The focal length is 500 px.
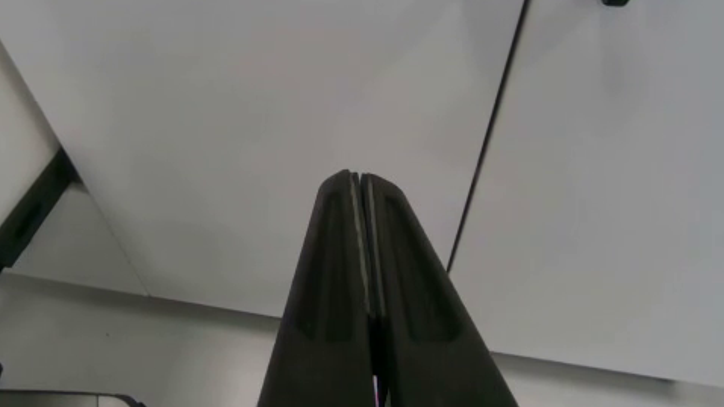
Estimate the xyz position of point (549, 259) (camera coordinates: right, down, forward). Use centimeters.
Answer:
(18.5, 5.6, 50.7)

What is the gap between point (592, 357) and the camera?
63.4 centimetres

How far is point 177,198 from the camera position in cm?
49.4

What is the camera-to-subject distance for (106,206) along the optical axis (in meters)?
0.520

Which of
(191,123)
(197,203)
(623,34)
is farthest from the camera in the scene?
(197,203)

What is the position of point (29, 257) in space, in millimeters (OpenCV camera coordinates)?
(-449, 74, 633)

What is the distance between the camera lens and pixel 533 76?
1.162 ft

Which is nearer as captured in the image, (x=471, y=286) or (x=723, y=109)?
(x=723, y=109)

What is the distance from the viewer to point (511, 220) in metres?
0.468

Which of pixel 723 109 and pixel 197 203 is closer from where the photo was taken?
pixel 723 109

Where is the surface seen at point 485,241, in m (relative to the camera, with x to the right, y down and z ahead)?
(0.120, 0.037, 0.496)

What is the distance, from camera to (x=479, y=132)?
1.295 feet

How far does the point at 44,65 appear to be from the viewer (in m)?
0.382

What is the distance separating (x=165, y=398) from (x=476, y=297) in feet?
1.467

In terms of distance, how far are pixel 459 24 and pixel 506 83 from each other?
0.195 ft

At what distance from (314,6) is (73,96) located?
0.232 m

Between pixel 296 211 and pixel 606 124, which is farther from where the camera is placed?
pixel 296 211

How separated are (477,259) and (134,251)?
402mm

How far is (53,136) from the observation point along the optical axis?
1.548 feet

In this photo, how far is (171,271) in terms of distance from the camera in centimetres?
60.8

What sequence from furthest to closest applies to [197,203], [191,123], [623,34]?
[197,203] → [191,123] → [623,34]

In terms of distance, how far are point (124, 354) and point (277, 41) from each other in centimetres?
57.3

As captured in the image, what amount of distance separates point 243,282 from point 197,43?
0.333 m
